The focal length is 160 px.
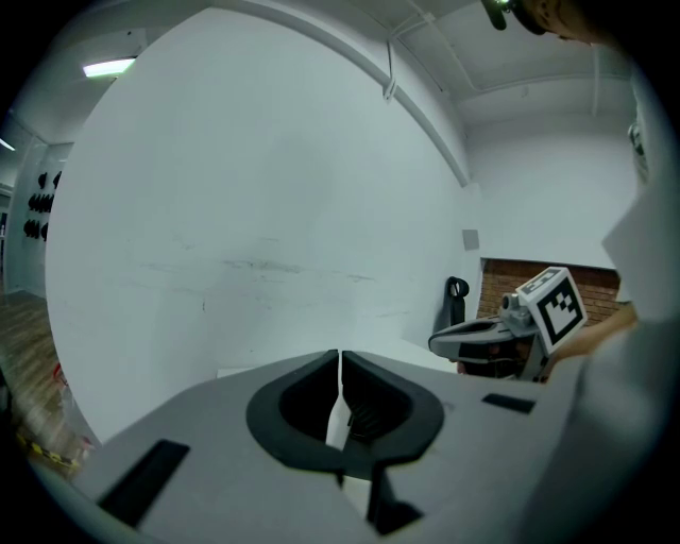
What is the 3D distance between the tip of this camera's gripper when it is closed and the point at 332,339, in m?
0.467

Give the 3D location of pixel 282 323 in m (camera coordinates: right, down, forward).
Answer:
(-0.167, 0.149, 0.432)

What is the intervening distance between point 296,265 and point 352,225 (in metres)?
0.238

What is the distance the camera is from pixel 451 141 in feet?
3.355

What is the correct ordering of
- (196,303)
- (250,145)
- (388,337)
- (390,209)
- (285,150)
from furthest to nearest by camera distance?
(388,337) > (390,209) > (285,150) > (250,145) > (196,303)

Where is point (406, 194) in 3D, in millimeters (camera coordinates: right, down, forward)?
(327, -382, 718)

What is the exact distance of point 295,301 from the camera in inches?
17.75

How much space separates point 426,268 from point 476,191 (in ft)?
4.233

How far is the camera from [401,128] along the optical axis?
681mm

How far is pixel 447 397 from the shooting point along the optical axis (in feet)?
0.148

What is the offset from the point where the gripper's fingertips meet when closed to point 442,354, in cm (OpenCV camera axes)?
(12.4, 5.4, 6.3)

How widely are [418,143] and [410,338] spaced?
1.195 m

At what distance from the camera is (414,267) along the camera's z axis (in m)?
0.807

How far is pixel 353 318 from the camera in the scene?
0.585 m

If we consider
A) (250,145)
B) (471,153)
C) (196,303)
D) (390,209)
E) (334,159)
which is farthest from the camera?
(471,153)

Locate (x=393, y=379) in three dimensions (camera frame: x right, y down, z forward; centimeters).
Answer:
(2.4, 5.0, 6.3)

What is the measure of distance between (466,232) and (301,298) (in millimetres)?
1634

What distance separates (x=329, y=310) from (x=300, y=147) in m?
0.527

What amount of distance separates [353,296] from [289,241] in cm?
29.5

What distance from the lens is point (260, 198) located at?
367 mm

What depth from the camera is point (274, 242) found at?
1.320 ft

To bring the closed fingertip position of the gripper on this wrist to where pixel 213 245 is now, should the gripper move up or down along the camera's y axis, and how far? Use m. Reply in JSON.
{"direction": "up", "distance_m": 0.114}

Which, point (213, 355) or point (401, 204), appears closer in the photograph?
point (213, 355)

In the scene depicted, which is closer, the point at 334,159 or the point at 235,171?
the point at 235,171

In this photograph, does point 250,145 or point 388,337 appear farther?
point 388,337

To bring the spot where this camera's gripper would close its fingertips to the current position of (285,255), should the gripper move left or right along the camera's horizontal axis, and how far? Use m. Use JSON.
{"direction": "left", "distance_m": 0.158}

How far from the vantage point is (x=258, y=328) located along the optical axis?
394 mm
